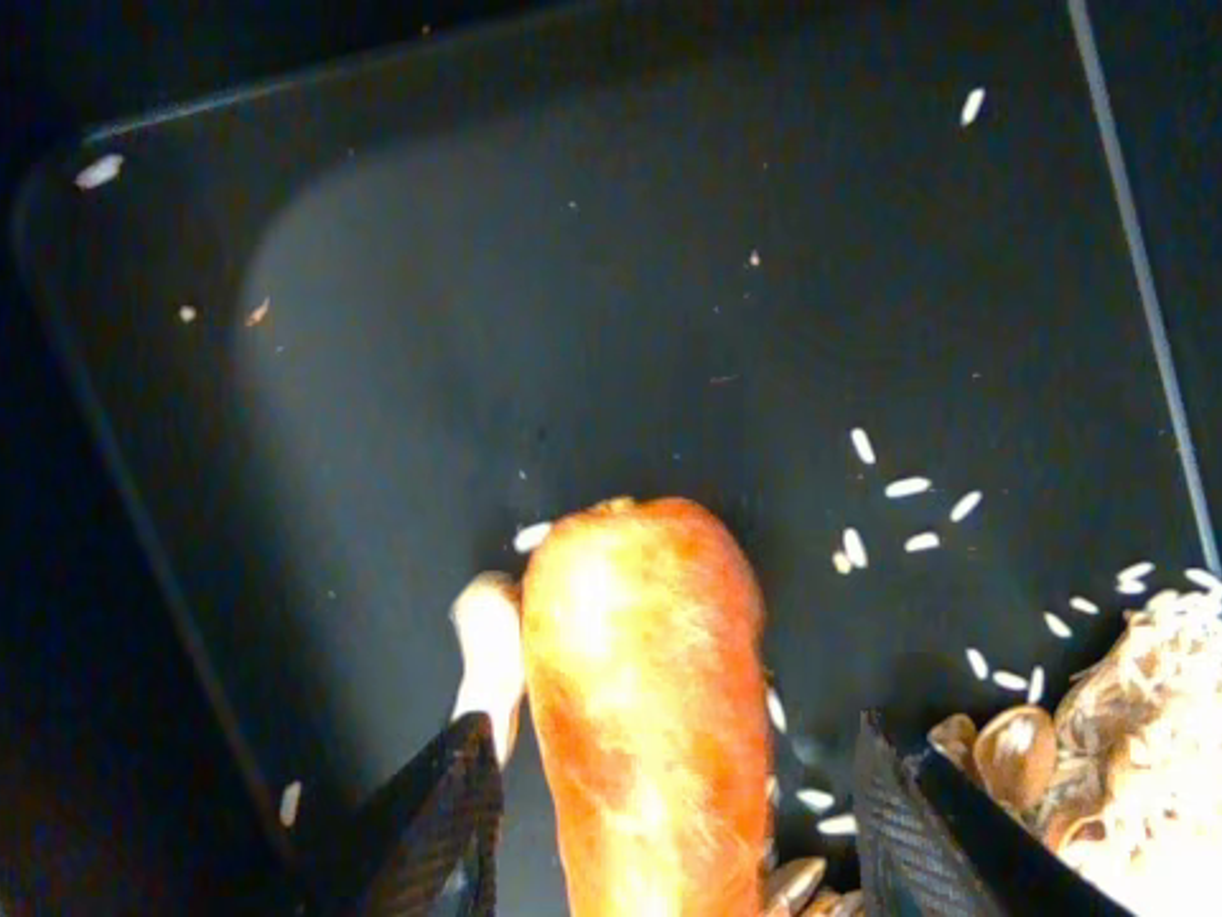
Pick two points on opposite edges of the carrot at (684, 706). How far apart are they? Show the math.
Actual size ≈ 3.0 cm
Edge pixels: (532, 718), (768, 700)
Size in the image = √((768 - 532)² + (718 - 700)²) = 237 px
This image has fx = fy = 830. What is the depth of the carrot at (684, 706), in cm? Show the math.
Distance = focal length × actual size / size in the image = 830 × 3.0 / 237 = 10.5 cm
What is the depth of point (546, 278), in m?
0.126
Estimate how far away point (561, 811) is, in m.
0.108
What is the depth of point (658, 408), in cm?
13.1
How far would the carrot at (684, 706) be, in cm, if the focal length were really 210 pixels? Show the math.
Distance = focal length × actual size / size in the image = 210 × 3.0 / 237 = 2.7 cm
